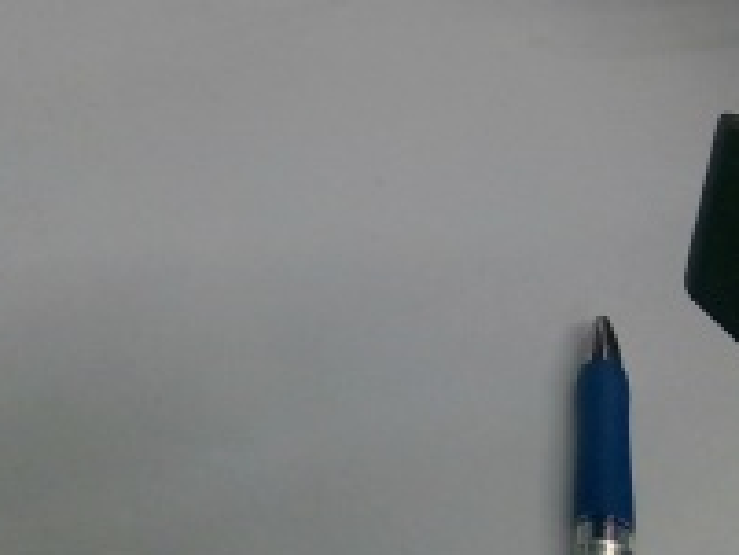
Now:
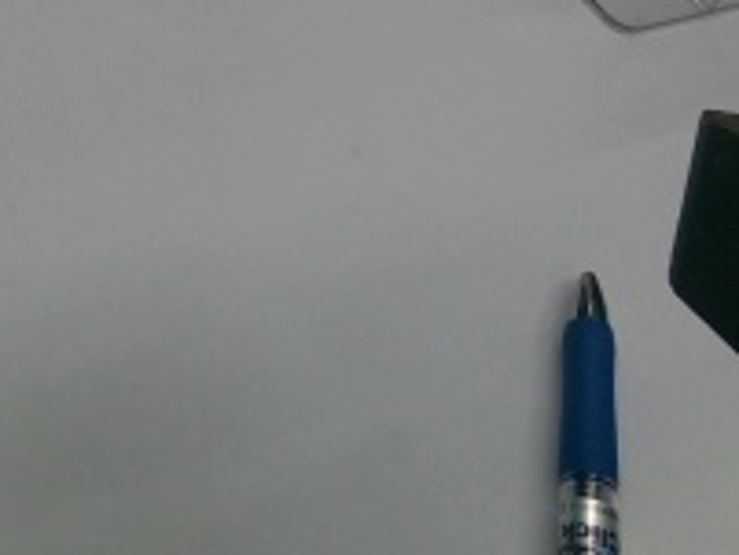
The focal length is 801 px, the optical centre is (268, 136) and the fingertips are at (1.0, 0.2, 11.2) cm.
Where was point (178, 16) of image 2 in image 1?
[200, 30]
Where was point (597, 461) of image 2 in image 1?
[613, 502]
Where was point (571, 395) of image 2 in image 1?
[586, 437]
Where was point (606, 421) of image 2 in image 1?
[622, 464]
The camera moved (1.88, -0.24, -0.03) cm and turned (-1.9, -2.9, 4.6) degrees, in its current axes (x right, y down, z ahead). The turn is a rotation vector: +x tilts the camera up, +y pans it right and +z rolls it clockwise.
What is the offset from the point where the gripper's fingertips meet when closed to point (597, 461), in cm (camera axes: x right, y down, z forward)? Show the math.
Same point in image 1: (613, 502)
Lens distortion: small
Without the rotation = (613, 502) rotated by (1.9, 2.9, -4.6) degrees = (685, 448)
Parallax in x = 685 - 597 = 88 px
Pixels from centre = 685 - 268 = 417 px
Depth = (focal length * move right - pixels from centre * move ahead) / parallax = (801 * 1.88 - 417 * (-0.03)) / 88 = (1505.88 - (-12.51)) / 88 = 1518.39 / 88 = 17.3 cm
Right of the camera = (x - centre x) * depth / focal length = (597 - 268) * 17.3 / 801 = 7.1 cm
Down from the camera = (y - centre y) * depth / focal length = (461 - 136) * 17.3 / 801 = 7.0 cm
Offset = (right, down, depth) - fingertips = (7.1, 7.0, 17.3) - (1.0, 0.2, 11.2) = (6.1, 6.8, 6.1) cm
Between the fingers? no
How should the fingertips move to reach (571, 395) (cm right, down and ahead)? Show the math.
Same point in image 1: (586, 437)
Lens distortion: small
Without the rotation = (586, 437) rotated by (1.9, 2.9, -4.6) degrees = (652, 385)
Parallax in x = 652 - 571 = 81 px
Pixels from centre = 652 - 268 = 384 px
Depth = (focal length * move right - pixels from centre * move ahead) / parallax = (801 * 1.88 - 384 * (-0.03)) / 81 = (1505.88 - (-11.52)) / 81 = 1517.4 / 81 = 18.7 cm
Right of the camera = (x - centre x) * depth / focal length = (571 - 268) * 18.7 / 801 = 7.1 cm
Down from the camera = (y - centre y) * depth / focal length = (395 - 136) * 18.7 / 801 = 6.0 cm
Offset = (right, down, depth) - fingertips = (7.1, 6.0, 18.7) - (1.0, 0.2, 11.2) = (6.1, 5.8, 7.5) cm
Between the fingers? no
